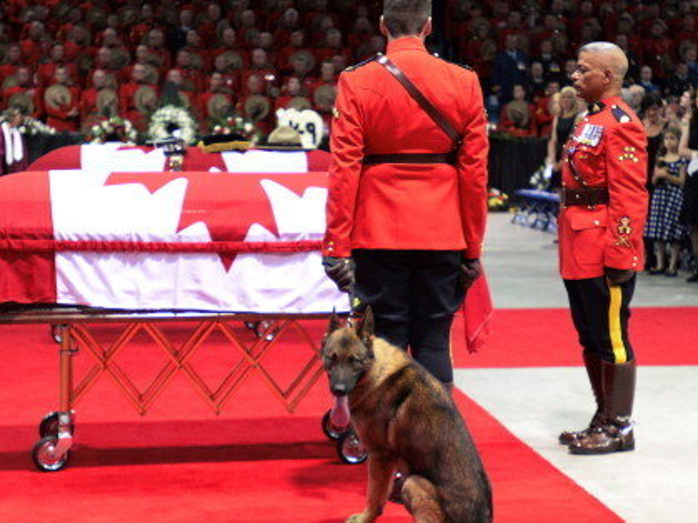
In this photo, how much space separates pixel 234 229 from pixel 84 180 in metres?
0.58

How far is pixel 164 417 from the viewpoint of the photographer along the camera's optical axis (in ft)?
20.0

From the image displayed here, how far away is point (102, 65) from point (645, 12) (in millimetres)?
8486

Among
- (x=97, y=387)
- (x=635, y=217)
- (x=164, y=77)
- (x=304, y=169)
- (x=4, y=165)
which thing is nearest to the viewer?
(x=635, y=217)

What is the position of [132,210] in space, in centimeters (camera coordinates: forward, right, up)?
(503, -75, 18)

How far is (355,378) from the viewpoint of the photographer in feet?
13.2

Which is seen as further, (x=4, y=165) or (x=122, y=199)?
(x=4, y=165)

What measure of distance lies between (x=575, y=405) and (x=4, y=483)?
261cm

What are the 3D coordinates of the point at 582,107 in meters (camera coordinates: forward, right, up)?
(13.58, 2.20, 1.45)

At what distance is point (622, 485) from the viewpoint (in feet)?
16.1

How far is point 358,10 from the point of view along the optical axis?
21583 mm

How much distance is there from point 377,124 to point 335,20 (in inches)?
692

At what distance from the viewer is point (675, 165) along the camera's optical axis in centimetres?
1158

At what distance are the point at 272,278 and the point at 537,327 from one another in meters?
4.13

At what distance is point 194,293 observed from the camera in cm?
503

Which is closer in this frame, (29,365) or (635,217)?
(635,217)

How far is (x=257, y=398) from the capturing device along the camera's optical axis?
6416 mm

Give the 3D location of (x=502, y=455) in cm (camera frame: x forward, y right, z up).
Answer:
(537, 57, -72)

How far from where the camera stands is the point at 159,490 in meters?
4.82

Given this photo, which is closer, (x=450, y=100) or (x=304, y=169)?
(x=450, y=100)

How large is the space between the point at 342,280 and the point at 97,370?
1376 mm

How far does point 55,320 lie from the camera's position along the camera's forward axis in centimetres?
498

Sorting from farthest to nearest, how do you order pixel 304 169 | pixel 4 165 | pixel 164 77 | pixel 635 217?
pixel 164 77 → pixel 4 165 → pixel 304 169 → pixel 635 217
